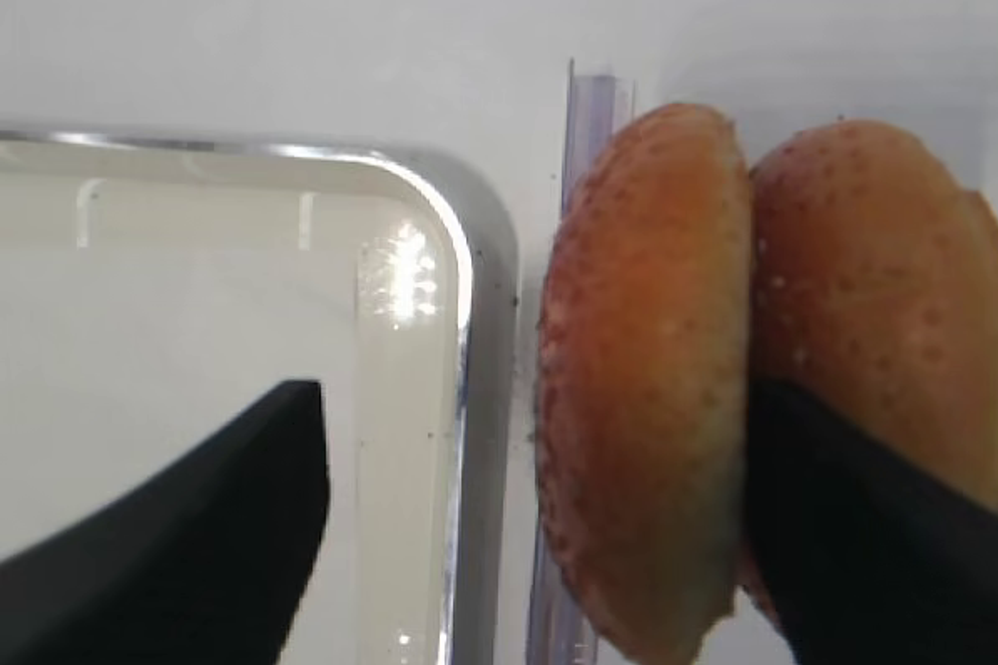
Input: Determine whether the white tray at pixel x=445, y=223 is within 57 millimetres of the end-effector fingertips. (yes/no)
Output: No
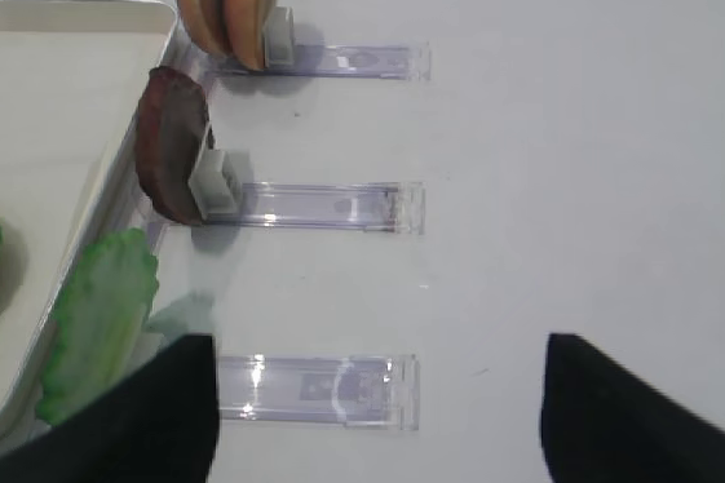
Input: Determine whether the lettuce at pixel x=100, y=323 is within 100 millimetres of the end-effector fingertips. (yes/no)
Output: No
